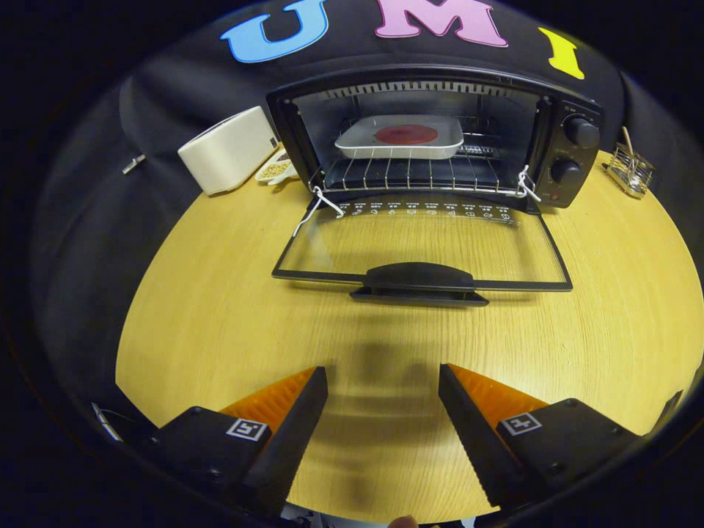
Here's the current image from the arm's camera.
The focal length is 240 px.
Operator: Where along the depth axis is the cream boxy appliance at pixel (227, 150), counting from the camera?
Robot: Its depth is about 378 mm.
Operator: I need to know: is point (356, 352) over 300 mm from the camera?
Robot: no
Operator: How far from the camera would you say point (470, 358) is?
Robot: Close to 169 mm.
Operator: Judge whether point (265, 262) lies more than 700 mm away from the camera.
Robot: no
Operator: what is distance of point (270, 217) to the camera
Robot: It's 353 mm away.
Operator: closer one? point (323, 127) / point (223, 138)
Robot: Point (323, 127) is the nearer one.
